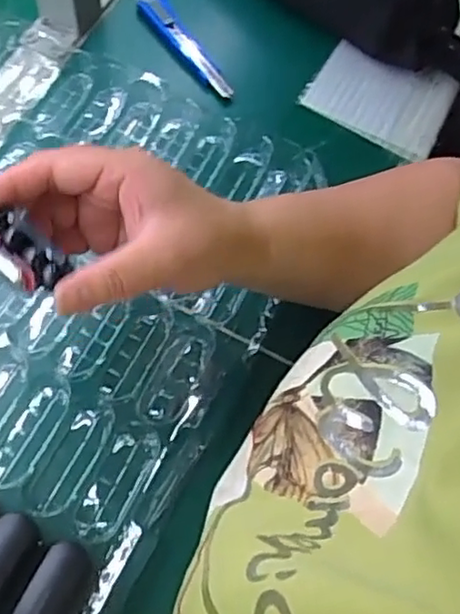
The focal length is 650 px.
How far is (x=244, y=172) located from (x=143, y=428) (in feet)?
0.68

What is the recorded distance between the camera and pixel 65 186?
0.32 meters

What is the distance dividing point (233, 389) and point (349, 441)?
14.3 cm

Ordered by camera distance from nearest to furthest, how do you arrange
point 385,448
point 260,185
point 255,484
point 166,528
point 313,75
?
point 385,448 < point 255,484 < point 166,528 < point 260,185 < point 313,75

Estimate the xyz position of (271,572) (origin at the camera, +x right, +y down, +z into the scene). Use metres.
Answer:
(0.014, 0.093, 0.236)

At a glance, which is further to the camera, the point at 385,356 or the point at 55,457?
the point at 55,457

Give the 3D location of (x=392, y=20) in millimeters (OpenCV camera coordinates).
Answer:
(131, -232, 525)

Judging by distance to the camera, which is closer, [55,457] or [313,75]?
[55,457]

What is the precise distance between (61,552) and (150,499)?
6.4 cm

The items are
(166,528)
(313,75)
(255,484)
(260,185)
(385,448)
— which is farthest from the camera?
(313,75)

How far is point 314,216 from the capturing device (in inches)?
15.31

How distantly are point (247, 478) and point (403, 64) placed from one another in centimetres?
37.7

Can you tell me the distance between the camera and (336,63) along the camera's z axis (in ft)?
1.78

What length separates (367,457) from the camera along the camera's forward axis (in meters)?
0.29

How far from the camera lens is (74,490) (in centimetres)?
39.8

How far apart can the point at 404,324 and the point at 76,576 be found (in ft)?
0.71

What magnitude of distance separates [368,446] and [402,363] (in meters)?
0.04

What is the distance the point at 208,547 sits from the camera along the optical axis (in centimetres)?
29.2

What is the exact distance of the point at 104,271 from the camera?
30.1 cm

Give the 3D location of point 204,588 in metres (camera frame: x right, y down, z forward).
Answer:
(-0.011, 0.114, 0.271)

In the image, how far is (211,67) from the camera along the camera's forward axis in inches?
20.69

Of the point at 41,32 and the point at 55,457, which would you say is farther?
the point at 41,32

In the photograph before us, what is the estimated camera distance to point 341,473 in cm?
29.3
